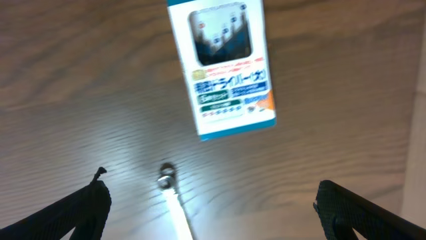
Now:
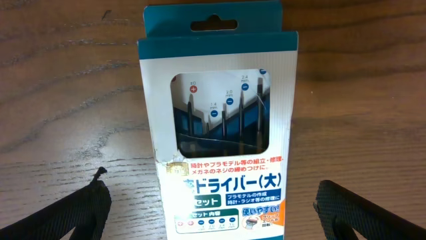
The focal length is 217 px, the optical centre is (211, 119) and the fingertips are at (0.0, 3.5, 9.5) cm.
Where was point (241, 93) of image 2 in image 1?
[232, 24]
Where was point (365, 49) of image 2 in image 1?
out of view
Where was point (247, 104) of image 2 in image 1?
[237, 30]
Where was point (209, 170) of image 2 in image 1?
[218, 72]
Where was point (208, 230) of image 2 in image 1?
[223, 118]
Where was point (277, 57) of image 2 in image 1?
out of view
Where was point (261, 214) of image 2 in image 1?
[257, 101]
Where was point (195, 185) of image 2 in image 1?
[211, 84]
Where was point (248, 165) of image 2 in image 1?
[242, 65]
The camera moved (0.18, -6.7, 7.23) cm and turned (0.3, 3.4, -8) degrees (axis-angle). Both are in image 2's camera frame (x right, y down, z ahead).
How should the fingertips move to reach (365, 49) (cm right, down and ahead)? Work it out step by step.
In image 1: out of view, so can't triangulate
Depth by eye: about 12.7 cm
Right of the camera: about 9.2 cm
Down from the camera: about -4.2 cm
From the fingertips = (right, down, depth) - fingertips = (9.2, -4.2, 12.7) - (0.0, 3.5, 9.5) = (9.2, -7.7, 3.2) cm
Is that point where the fingertips would close? no
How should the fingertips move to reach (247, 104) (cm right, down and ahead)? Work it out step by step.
In image 1: (237, 30)
Lens distortion: small
With the camera's turn undone = (237, 30) rotated by (-0.3, -3.4, 8) degrees = (236, 35)
Shift in y = 35 - 104 = -69 px
Pixels from centre = 35 - 119 = -84 px
Depth = (focal length * move down - pixels from centre * move ahead) / shift = (217 * (-6.7) - (-84) * 7.23) / (-69) = (-1453.9 - (-607.32)) / (-69) = -846.58 / (-69) = 12.3 cm
Right of the camera = (x - centre x) * depth / focal length = (247 - 211) * 12.3 / 217 = 2.0 cm
Down from the camera = (y - centre y) * depth / focal length = (104 - 119) * 12.3 / 217 = -0.9 cm
From the fingertips = (right, down, depth) - fingertips = (2.0, -0.9, 12.3) - (0.0, 3.5, 9.5) = (2.0, -4.4, 2.8) cm
Is that point where the fingertips would close? no
